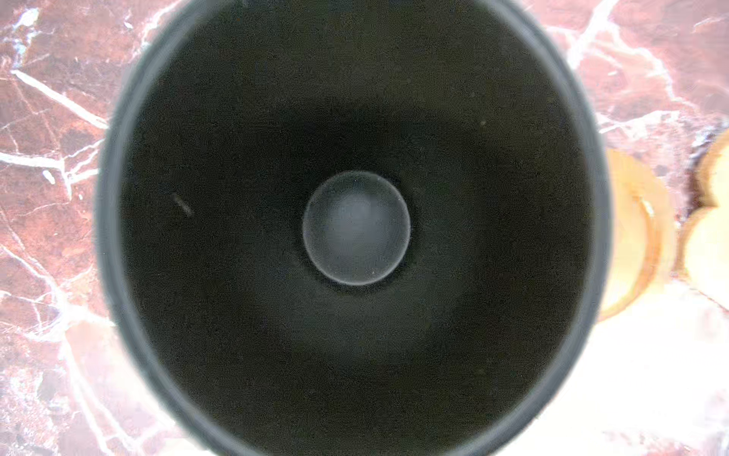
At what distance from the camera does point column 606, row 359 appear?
It's about 17 centimeters away.

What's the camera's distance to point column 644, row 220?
The camera is 15 centimeters from point column 644, row 220.

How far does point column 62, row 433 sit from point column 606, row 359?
About 39 centimeters.

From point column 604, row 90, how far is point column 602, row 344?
Straight line: 15 centimeters.

